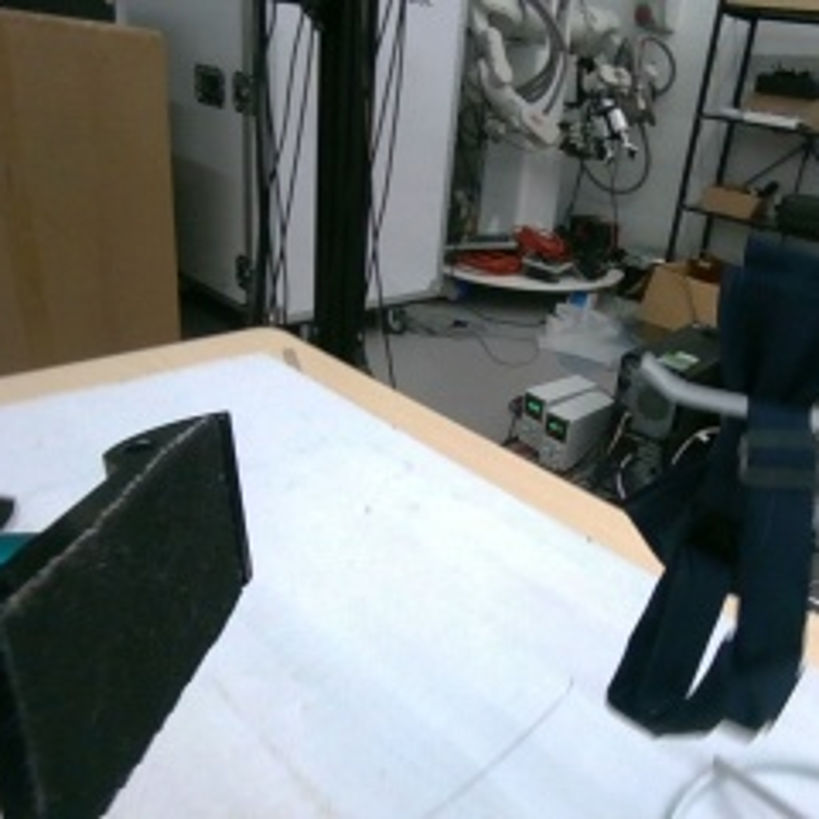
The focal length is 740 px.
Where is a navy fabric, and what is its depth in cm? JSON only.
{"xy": [718, 513], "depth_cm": 22.8}
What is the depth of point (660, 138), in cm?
339.2
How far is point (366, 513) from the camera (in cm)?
49.4
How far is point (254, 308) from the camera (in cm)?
140.2
